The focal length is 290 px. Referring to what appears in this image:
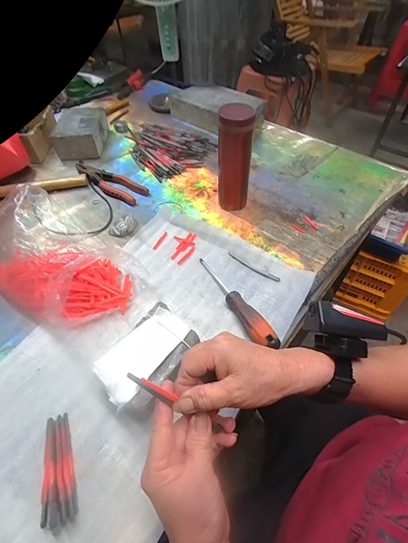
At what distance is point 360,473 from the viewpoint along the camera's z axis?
247 millimetres

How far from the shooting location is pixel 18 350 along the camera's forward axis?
427 millimetres

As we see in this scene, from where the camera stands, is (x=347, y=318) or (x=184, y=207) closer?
(x=347, y=318)

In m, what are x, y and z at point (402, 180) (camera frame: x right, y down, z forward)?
(0.454, -0.208, 0.646)

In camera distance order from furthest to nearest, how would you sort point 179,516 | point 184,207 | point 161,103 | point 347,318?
point 161,103 > point 184,207 > point 347,318 > point 179,516

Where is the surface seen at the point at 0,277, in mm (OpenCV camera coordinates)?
(-320, 9, 478)

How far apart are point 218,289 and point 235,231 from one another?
0.460ft

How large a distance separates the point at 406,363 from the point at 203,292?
0.940 ft

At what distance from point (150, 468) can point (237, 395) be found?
0.09 metres

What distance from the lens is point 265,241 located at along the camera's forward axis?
1.774 ft

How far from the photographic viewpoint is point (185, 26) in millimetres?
1596

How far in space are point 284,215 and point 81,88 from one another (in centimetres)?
83.0

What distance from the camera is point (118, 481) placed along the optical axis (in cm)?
32.2

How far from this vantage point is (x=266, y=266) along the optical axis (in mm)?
501

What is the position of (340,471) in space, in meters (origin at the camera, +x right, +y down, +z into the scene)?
(0.134, 0.197, 0.280)

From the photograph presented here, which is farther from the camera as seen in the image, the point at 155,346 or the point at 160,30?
the point at 160,30

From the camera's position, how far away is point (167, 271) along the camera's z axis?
0.51 m

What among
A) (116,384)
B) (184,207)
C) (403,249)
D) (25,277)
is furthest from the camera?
(403,249)

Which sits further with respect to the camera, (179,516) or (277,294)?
(277,294)

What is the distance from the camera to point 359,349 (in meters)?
0.26

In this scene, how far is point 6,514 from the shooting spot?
31.0 centimetres

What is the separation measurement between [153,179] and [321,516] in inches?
25.10

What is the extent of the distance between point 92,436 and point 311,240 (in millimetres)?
459
